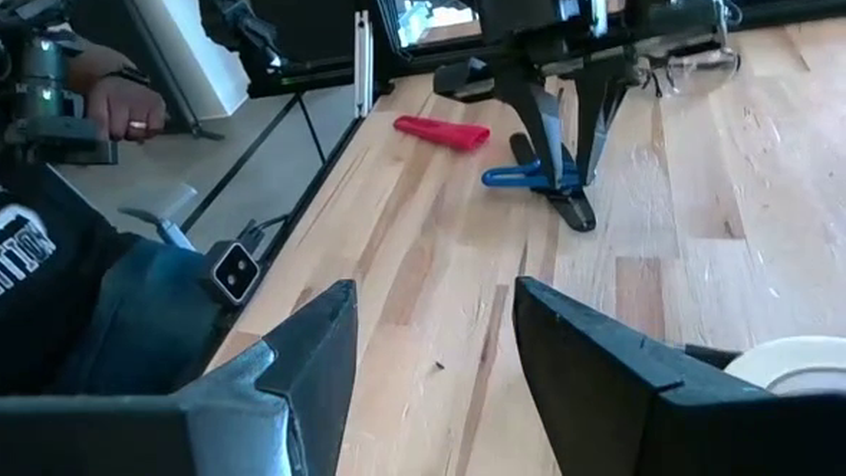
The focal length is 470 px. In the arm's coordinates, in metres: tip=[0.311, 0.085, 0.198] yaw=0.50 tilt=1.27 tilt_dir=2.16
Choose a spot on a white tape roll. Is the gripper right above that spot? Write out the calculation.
White tape roll: pixel (796, 365)
Going straight down, the gripper lands: below the image
Error right in the image ≈ 0.150 m
Error up in the image ≈ 0.062 m
Image right, in the arm's axes = (cos(yaw), sin(yaw)) = (cos(0.50), sin(0.50)) = (0.878, 0.479)
Image up, in the arm's axes = (-sin(yaw), cos(yaw)) = (-0.479, 0.878)
Move = error right · image right + error up · image up = 0.150 · (0.878, 0.479) + 0.062 · (-0.479, 0.878) = (0.102, 0.126) m
Target = tip + move = (0.311, 0.085) + (0.102, 0.126) = (0.413, 0.211) m
Distance to move = √(0.102² + 0.126²) = 0.162 m
Lined up (within 0.02 m)? 0.162 ≥ 0.02, so no
